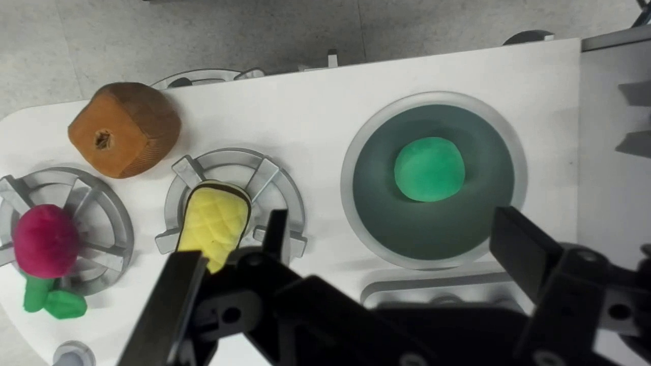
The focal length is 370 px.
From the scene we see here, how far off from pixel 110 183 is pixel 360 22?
0.658 m

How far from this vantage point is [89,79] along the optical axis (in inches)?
35.41

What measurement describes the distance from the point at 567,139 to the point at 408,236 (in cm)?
16.8

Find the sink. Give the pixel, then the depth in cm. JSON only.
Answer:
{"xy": [432, 231], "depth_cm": 36.0}

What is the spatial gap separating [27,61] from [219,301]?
110.3 centimetres

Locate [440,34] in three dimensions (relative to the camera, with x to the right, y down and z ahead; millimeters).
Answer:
(252, -333, 827)

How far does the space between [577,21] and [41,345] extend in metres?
1.079

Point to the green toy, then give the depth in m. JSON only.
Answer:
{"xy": [430, 169], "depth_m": 0.347}

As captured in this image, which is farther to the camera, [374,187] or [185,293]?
[374,187]

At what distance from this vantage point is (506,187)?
1.129ft

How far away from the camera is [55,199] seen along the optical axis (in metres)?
0.365

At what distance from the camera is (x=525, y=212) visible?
35.3 centimetres

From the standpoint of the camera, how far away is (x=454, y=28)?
823mm

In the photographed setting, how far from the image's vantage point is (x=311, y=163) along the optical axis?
0.356 metres

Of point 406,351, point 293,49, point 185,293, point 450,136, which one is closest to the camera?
point 406,351

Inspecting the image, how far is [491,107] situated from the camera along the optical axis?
1.096 feet

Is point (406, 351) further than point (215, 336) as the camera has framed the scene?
No

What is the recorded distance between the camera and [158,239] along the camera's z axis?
0.356m

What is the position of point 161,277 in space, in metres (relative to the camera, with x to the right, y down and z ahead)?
(-0.046, 0.026, 0.105)
